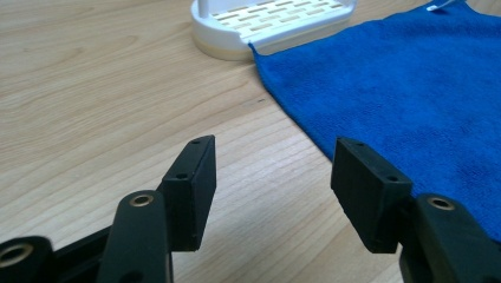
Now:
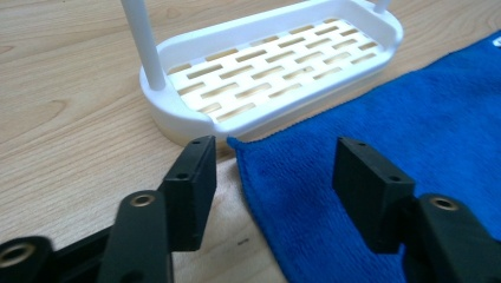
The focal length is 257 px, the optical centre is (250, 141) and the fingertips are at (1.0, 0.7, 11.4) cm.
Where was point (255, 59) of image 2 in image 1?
[269, 4]
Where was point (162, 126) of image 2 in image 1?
[203, 42]
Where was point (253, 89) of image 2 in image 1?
[270, 17]
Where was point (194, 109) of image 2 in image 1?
[227, 26]
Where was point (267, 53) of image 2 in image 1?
[275, 2]
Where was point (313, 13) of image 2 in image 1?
out of view
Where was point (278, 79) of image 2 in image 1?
[284, 14]
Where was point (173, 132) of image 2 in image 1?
[210, 45]
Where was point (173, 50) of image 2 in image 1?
out of view
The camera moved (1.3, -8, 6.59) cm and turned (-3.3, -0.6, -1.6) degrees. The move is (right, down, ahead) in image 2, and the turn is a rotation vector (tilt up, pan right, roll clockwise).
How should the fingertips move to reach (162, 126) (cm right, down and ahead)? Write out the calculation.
Match in image 1: (203, 42)
Lens distortion: small
Corrected for the turn = (203, 42) rotated by (3.3, 0.6, 1.6) degrees = (208, 24)
Parallax in y = 24 - 126 = -102 px
Pixels from centre = 24 - 141 = -117 px
Depth = (focal length × move down - pixels from centre × move ahead) / parallax = (257 × (-8) - (-117) × 6.59) / (-102) = (-2056 - (-771.03)) / (-102) = -1284.97 / (-102) = 12.6 cm
Right of the camera = (x - centre x) × depth / focal length = (162 - 250) × 12.6 / 257 = -4.3 cm
Down from the camera = (y - centre y) × depth / focal length = (126 - 141) × 12.6 / 257 = -0.7 cm
From the fingertips = (right, down, depth) - fingertips = (-4.3, -0.7, 12.6) - (1.0, 0.7, 11.4) = (-5.3, -1.4, 1.2) cm
Between the fingers? no
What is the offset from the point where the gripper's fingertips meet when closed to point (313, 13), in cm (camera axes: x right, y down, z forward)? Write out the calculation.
Match in image 1: out of view, so can't triangulate
Depth ≈ 18.0 cm
Right of the camera = (x - centre x) × depth / focal length = (313 - 250) × 18.0 / 257 = 4.4 cm
Down from the camera = (y - centre y) × depth / focal length = (13 - 141) × 18.0 / 257 = -9.0 cm
From the fingertips = (right, down, depth) - fingertips = (4.4, -9.0, 18.0) - (1.0, 0.7, 11.4) = (3.4, -9.7, 6.6) cm
Between the fingers? no
